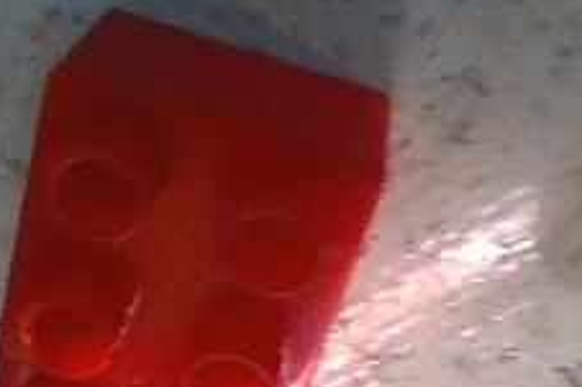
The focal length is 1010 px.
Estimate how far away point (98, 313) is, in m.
0.093
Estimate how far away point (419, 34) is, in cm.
10.2
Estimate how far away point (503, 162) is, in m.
0.107
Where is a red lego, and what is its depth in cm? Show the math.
Position in the image: (206, 178)
Edges: (8, 282), (312, 378)
Size in pixels = √((312 - 8)² + (378 - 282)²) = 319 px
Physical size ≈ 3.1 cm
Depth = focal length × physical size / size in pixels = 1010 × 3.1 / 319 = 9.8 cm
